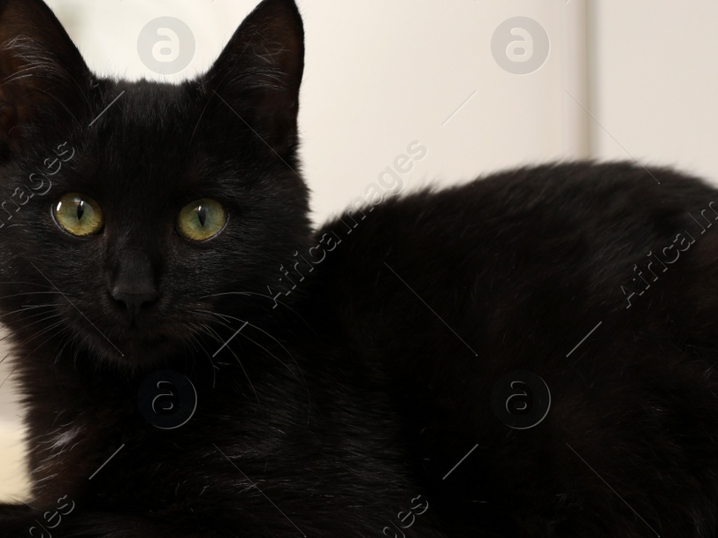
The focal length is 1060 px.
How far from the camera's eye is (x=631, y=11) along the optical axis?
8.71 feet

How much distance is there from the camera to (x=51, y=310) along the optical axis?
3.39 feet

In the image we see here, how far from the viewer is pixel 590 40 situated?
2627 mm

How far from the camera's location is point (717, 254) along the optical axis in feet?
3.45

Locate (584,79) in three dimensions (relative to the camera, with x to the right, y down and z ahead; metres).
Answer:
(0.56, -0.48, 2.64)

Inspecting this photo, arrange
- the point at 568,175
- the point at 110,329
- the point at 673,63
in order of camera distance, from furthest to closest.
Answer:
the point at 673,63
the point at 568,175
the point at 110,329

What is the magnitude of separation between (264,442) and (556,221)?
0.38 meters

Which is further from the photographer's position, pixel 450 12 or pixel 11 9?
pixel 450 12

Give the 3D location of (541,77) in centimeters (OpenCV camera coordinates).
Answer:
(47, -49, 272)

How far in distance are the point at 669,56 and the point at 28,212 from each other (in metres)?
2.03

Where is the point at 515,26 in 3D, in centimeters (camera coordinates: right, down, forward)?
(40, -62, 270)

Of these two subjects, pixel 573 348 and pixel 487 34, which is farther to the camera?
pixel 487 34

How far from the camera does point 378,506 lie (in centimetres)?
97

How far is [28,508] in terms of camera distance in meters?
1.07

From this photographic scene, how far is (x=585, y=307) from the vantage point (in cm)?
103

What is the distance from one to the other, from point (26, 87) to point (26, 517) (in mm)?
418

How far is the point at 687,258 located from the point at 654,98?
1.72 m

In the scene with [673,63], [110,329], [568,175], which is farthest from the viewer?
[673,63]

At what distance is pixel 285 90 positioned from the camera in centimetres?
108

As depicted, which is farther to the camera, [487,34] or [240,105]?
[487,34]

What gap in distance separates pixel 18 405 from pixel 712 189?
2.62 feet

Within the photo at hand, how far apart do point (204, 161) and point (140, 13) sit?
1.74 metres

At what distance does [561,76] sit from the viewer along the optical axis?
2690 millimetres
